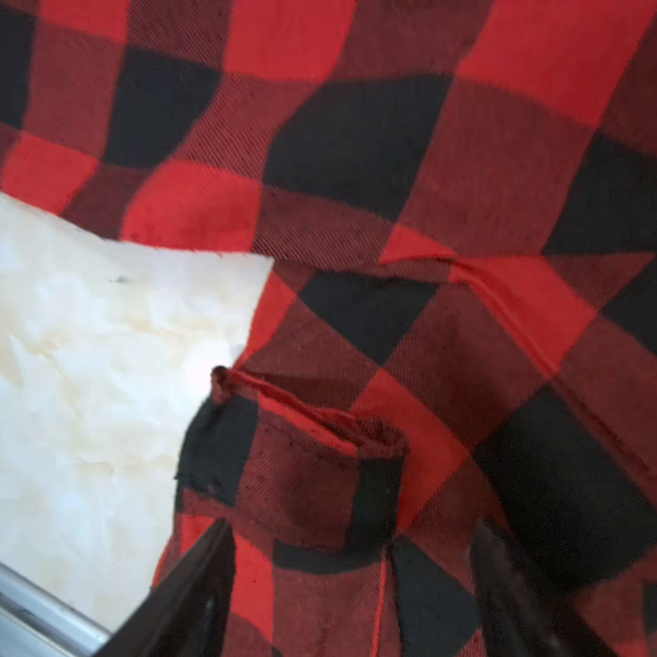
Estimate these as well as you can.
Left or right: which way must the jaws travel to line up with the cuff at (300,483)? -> left
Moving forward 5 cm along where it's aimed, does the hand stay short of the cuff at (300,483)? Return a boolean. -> false
